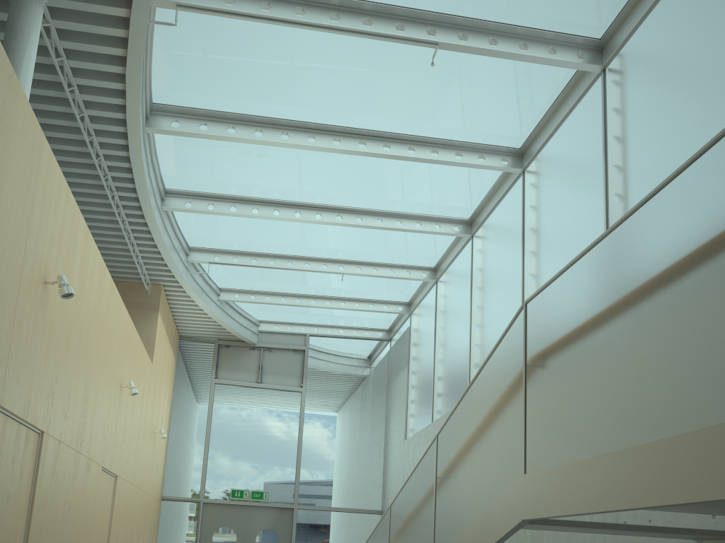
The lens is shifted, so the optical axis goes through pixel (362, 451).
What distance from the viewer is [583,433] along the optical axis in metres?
2.74

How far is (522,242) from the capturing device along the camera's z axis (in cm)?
732

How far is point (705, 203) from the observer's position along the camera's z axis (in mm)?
2099

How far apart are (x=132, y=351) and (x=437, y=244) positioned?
16.7 feet

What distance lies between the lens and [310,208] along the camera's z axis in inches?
341

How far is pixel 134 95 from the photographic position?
566 centimetres

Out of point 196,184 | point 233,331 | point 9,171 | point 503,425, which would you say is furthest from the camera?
point 233,331

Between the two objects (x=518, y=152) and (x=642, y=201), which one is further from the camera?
(x=518, y=152)

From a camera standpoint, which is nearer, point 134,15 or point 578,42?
point 134,15

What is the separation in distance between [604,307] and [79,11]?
501 cm

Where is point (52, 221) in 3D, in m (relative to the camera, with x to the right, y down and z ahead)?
(-2.45, -1.82, 4.76)

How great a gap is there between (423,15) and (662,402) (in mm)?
4965

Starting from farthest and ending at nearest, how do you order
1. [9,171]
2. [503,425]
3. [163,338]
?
[163,338] > [9,171] > [503,425]

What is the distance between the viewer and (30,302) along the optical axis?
14.6 ft

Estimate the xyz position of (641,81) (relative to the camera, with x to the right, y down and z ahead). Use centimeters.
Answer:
(242, -320, 520)

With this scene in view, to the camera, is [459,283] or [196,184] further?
[459,283]

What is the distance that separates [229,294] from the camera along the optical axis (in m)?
11.7

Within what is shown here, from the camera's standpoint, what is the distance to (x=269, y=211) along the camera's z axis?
8.55 m

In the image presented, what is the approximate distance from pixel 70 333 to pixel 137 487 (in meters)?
4.51

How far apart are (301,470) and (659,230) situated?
11.2 meters

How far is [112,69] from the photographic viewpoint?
540 centimetres

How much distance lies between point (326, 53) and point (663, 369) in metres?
5.31

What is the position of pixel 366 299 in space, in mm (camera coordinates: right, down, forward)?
(79, -3087, 12210)
